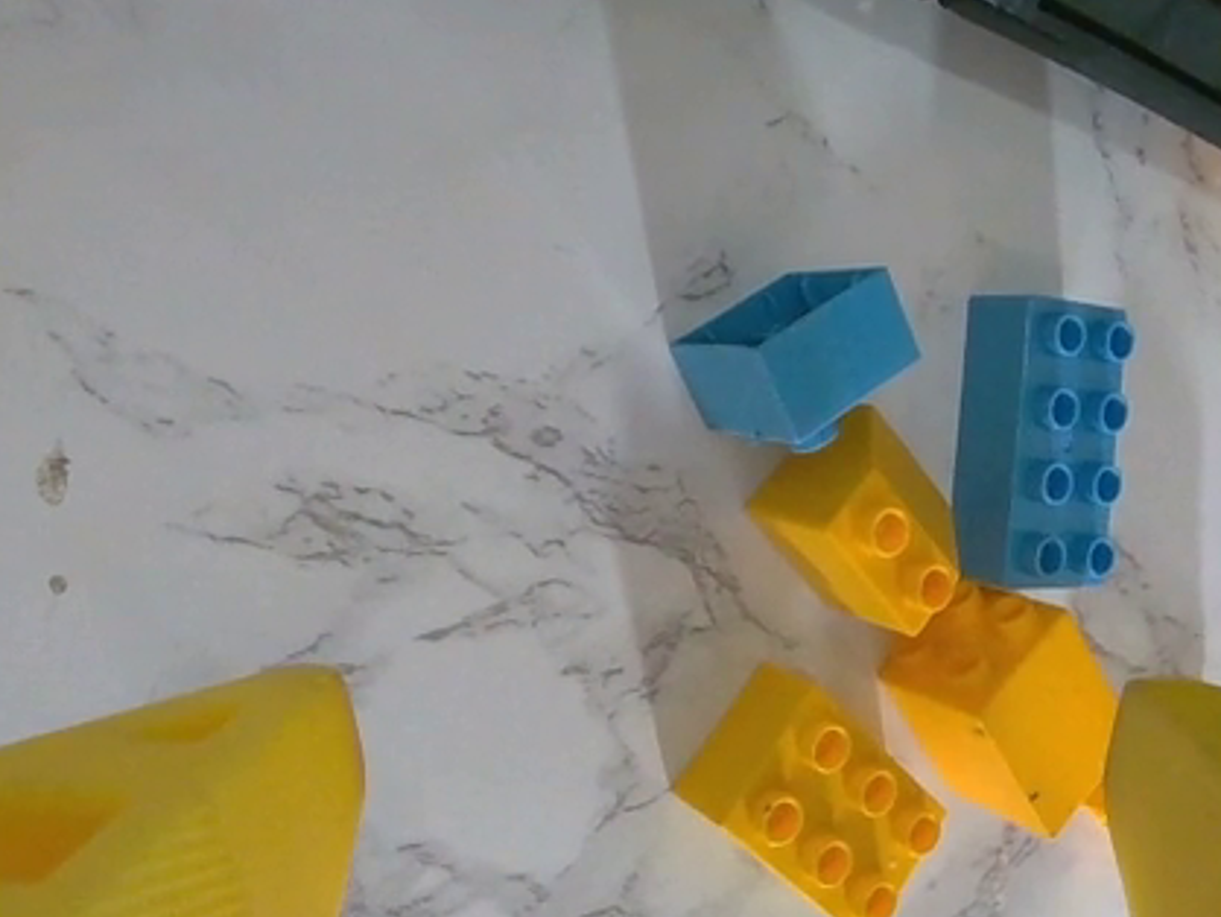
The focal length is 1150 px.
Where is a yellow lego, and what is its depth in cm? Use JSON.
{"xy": [790, 775], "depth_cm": 21.6}
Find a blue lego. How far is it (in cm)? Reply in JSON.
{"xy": [1041, 384], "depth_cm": 24.6}
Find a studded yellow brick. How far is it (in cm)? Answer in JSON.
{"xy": [1003, 690], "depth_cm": 22.7}
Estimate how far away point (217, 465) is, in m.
0.180
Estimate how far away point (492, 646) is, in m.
0.205
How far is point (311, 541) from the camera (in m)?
0.188
